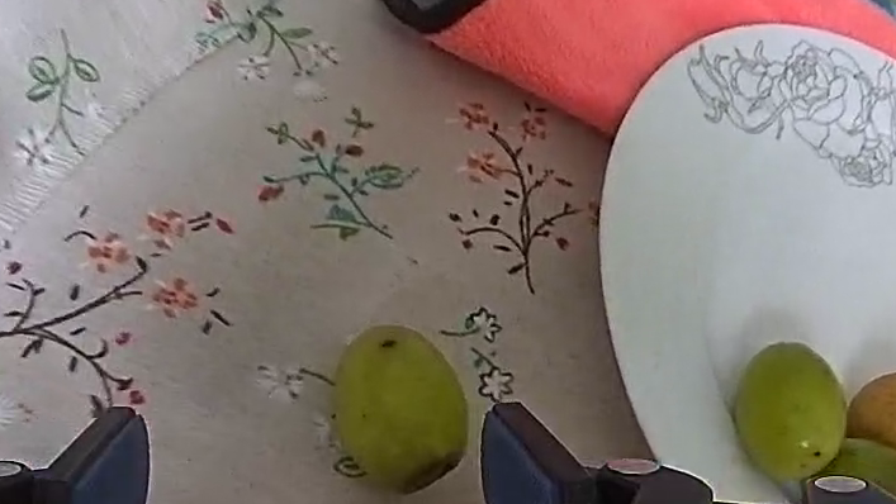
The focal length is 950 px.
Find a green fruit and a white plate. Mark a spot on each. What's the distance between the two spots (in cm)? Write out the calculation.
Green fruit: at (398, 400), depth: about 19.2 cm
White plate: at (793, 189), depth: about 26.2 cm
Gap across the image: about 13.5 cm
Depth gap = 26.2 - 19.2 = 7.0 cm
Straight-line distance = sqrt(gap across the image^2 + depth gap^2) = sqrt(13.5^2 + 7.0^2) = 15.2 cm
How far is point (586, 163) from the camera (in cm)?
26.8
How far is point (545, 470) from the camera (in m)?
0.111
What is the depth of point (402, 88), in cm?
27.3
